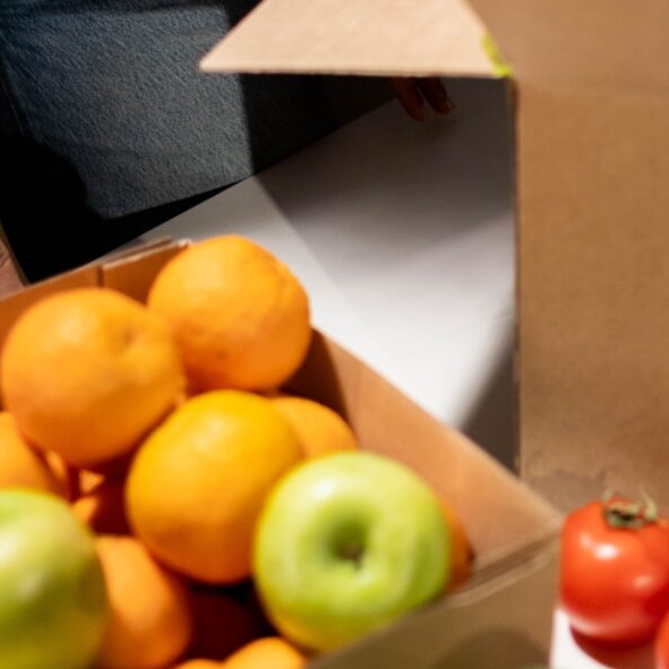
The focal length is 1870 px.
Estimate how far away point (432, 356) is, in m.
1.068
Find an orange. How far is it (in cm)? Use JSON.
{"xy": [209, 482], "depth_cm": 77.2}
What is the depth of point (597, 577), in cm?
85.8
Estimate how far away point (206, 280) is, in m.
0.850
